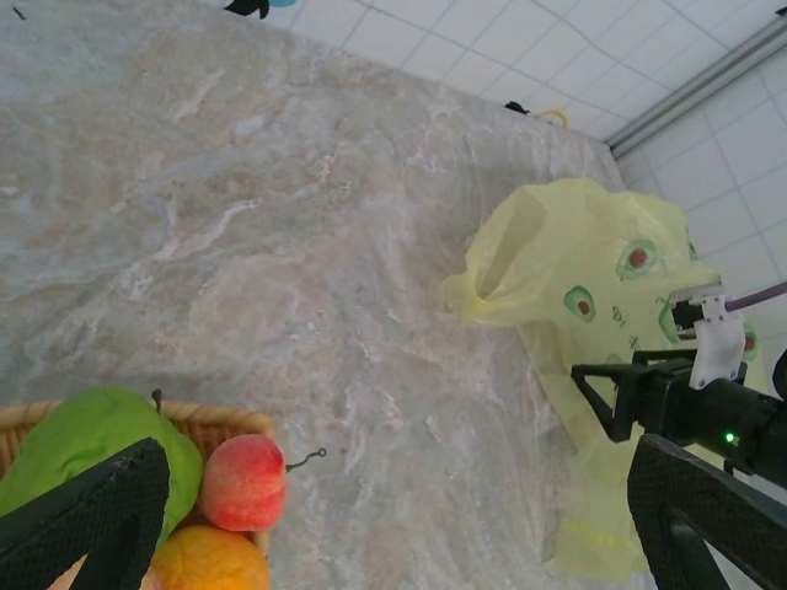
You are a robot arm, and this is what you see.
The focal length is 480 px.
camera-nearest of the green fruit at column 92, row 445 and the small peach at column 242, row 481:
green fruit
